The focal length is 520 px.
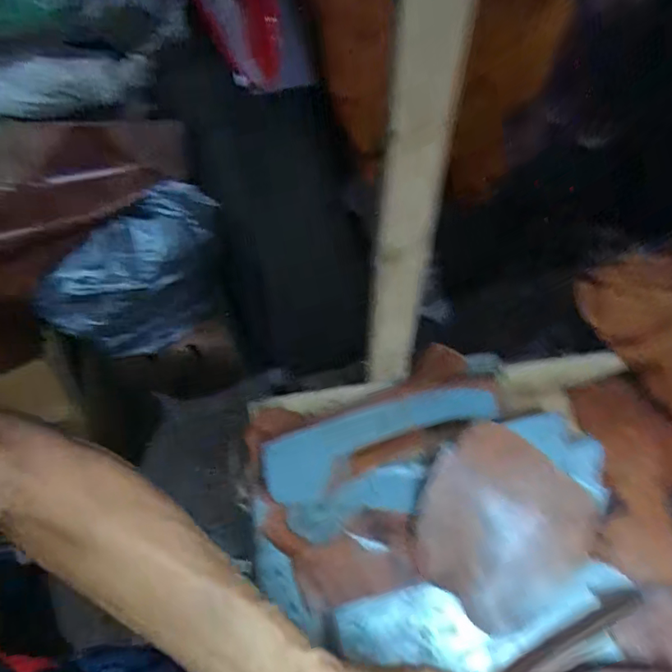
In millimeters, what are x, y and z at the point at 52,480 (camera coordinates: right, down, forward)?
(-161, 82, 298)

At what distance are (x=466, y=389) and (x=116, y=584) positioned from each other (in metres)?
0.346

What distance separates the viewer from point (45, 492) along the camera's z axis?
295 mm

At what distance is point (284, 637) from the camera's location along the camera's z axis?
29.2 centimetres

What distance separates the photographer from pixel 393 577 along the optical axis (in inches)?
17.48

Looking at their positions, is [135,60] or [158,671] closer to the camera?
[158,671]

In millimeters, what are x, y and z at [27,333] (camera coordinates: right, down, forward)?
(-619, -4, 1052)

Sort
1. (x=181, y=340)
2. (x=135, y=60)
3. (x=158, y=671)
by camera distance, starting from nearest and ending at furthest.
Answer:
(x=158, y=671) < (x=135, y=60) < (x=181, y=340)

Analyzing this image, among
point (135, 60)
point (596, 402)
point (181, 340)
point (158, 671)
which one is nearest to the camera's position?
point (158, 671)

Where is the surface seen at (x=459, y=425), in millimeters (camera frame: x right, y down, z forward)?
(116, 85, 493)

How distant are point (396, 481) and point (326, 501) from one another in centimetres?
6.5

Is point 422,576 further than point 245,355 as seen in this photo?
No

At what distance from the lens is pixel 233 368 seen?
141.0 cm

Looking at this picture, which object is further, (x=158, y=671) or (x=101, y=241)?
(x=101, y=241)

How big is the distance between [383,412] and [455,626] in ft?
0.615

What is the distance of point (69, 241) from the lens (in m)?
1.031

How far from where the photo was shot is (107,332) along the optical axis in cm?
110.4

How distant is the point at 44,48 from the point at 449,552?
3.838 ft

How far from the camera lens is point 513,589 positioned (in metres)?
0.444

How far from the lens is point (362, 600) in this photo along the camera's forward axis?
0.436 m

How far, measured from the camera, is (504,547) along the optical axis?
0.457 metres

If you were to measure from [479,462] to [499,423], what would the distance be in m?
0.042

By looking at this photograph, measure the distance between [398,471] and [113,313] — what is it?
801 mm
